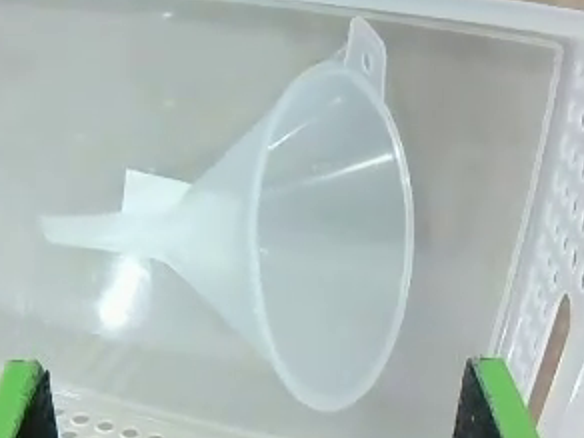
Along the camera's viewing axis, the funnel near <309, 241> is 27.0 cm out.
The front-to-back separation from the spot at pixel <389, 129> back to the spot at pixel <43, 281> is 5.5 cm.
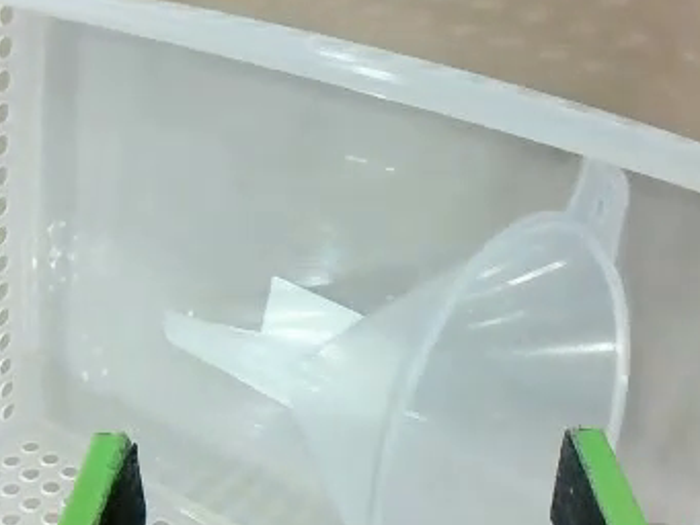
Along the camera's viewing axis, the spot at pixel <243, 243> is 23.1 cm out.
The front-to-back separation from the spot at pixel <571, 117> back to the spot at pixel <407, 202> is 9.7 cm.
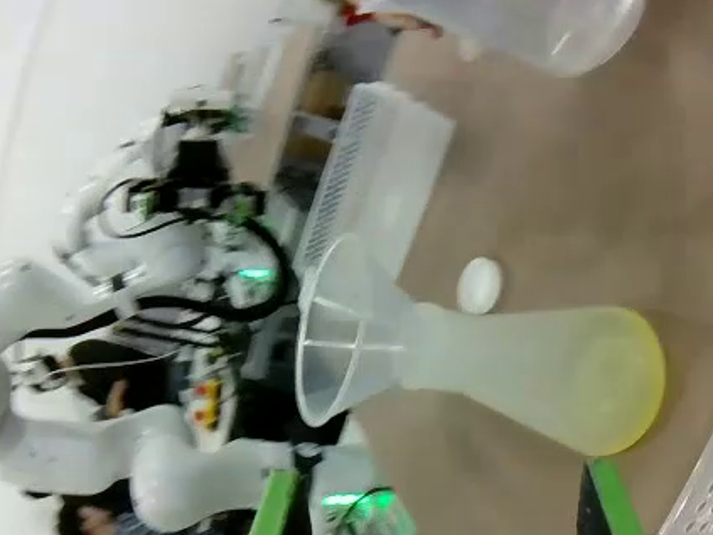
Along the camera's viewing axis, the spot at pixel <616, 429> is 34.5 cm out.
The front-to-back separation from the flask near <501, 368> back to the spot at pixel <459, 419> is 24.2 cm.
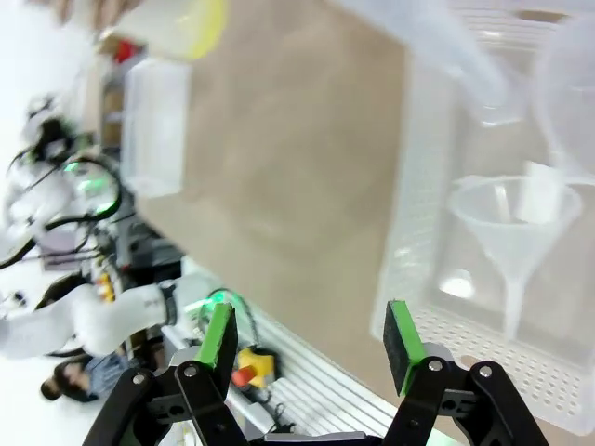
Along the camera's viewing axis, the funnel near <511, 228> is 25.4 cm out.
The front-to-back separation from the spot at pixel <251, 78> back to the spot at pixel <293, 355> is 22.3 cm.
